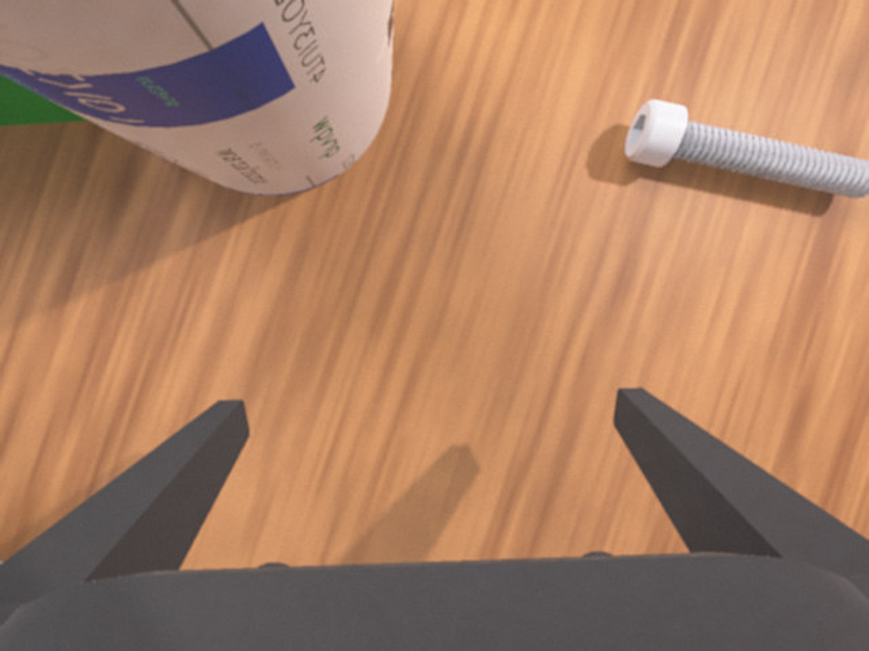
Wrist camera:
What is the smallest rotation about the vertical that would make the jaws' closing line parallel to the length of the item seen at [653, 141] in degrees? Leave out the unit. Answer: 13
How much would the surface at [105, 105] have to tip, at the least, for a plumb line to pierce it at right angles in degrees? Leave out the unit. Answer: 86
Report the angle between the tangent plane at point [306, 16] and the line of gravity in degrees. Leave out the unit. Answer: 4
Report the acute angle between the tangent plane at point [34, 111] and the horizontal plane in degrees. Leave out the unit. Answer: 90
